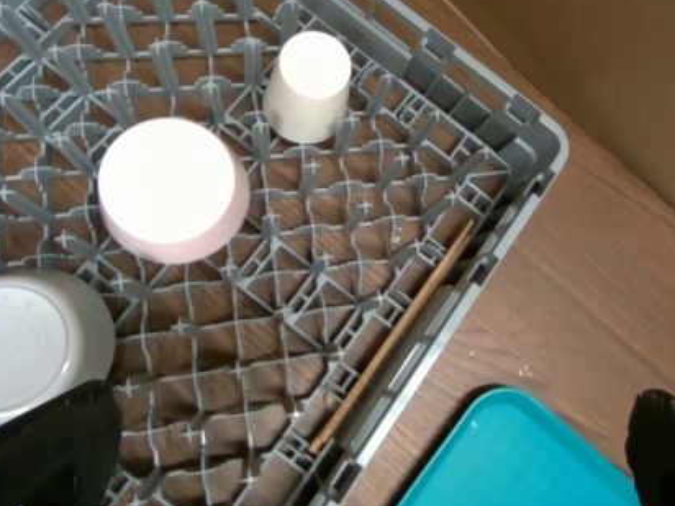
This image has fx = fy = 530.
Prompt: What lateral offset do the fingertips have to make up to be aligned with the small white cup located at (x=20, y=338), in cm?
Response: left by 23.7

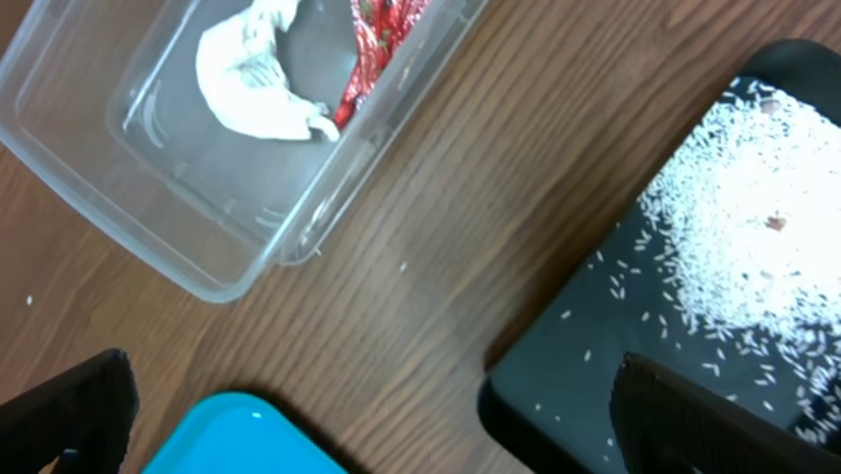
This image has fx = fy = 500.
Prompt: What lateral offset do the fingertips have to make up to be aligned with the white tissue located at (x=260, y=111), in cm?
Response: left by 7.0

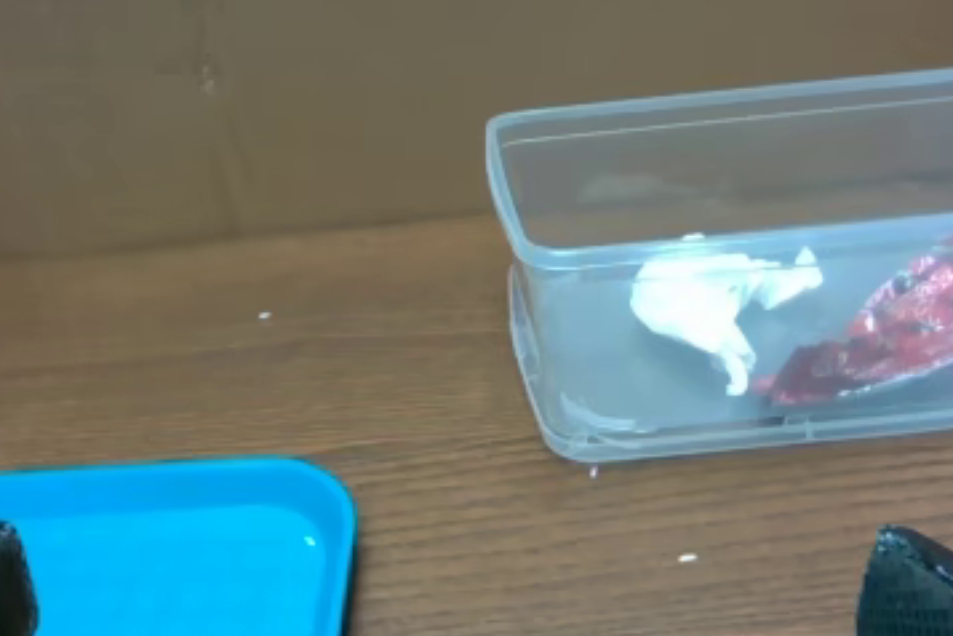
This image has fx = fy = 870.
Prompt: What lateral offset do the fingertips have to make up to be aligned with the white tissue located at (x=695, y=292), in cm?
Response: right by 10.0

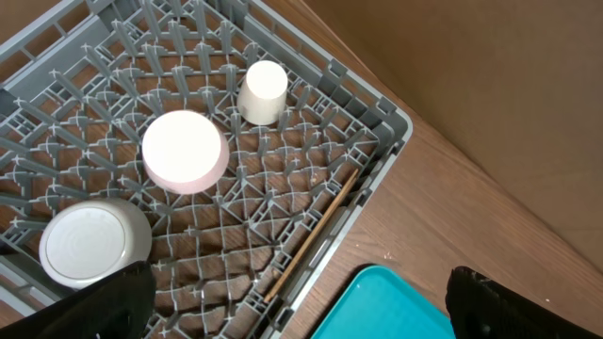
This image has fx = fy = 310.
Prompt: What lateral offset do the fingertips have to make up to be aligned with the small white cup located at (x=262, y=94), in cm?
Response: left by 5.4

